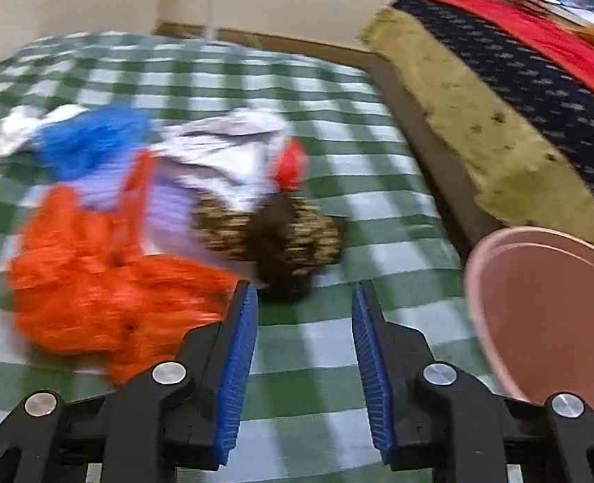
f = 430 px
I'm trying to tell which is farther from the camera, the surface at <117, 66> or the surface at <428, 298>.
the surface at <117, 66>

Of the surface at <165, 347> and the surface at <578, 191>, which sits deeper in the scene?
the surface at <578, 191>

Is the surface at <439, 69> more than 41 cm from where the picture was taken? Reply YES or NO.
YES

